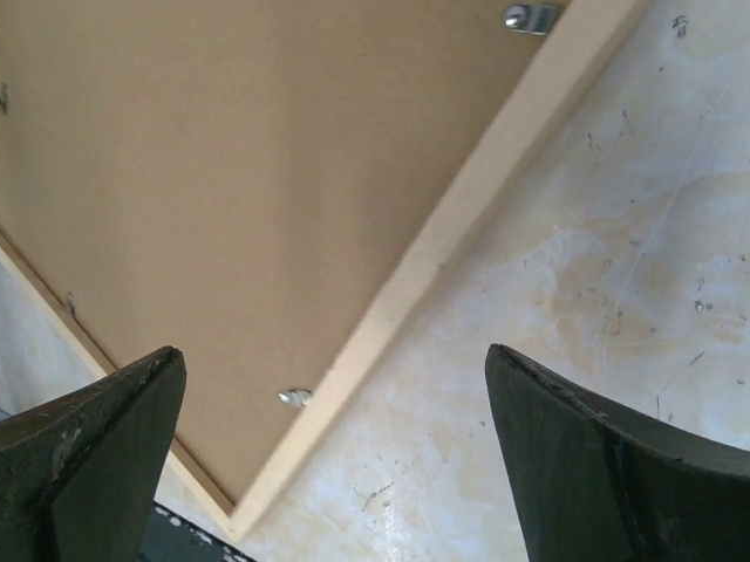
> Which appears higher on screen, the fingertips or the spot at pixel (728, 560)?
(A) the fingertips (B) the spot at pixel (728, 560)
A
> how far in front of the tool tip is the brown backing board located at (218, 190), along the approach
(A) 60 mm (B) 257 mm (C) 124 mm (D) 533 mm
C
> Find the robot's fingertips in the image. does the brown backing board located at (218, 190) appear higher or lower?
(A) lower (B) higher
B
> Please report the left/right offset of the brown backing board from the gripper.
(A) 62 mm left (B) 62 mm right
A
